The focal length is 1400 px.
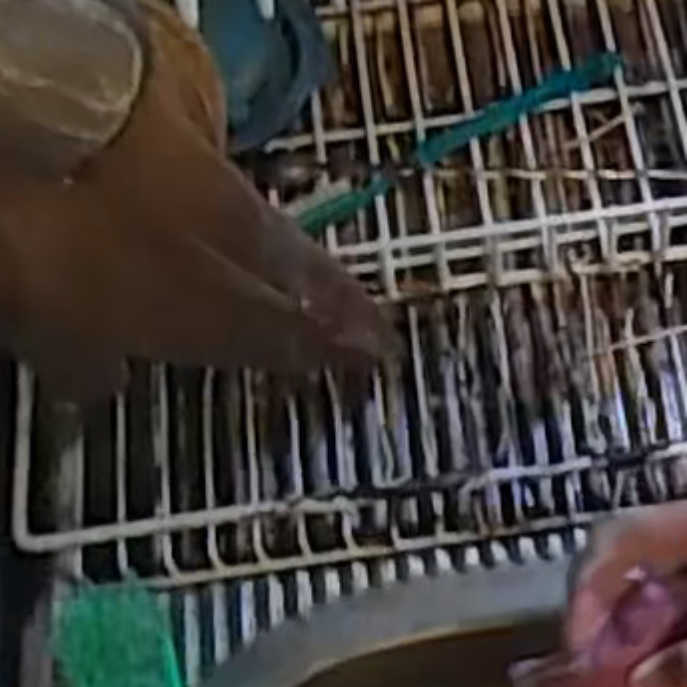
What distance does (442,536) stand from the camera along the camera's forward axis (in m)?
0.627

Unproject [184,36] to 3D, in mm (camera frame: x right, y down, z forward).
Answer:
(-53, -104, 494)

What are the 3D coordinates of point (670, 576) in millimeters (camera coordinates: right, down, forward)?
(112, 80, 468)

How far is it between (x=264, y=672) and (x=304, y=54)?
0.324 metres

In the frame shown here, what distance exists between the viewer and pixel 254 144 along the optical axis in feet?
2.295

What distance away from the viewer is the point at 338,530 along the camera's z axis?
0.634 m

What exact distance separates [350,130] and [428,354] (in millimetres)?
127

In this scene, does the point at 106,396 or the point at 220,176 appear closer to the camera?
the point at 220,176

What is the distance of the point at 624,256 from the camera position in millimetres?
661

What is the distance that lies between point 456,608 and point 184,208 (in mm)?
215

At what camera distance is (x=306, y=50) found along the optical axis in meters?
0.750

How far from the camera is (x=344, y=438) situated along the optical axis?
2.201 feet

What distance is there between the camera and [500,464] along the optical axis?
2.058ft

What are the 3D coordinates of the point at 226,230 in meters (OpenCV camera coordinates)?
(-0.044, -0.043, 0.553)

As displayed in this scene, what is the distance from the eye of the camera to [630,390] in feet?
2.113

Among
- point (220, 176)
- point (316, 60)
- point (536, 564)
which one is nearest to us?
point (220, 176)

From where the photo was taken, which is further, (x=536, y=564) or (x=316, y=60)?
(x=316, y=60)

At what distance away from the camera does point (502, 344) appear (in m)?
0.668

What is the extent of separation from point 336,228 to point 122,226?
180mm

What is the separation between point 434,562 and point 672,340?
0.153m

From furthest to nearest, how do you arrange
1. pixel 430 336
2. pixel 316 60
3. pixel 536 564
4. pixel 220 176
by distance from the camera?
pixel 316 60
pixel 430 336
pixel 536 564
pixel 220 176

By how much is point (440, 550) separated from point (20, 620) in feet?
0.613

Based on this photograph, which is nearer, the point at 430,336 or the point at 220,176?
the point at 220,176
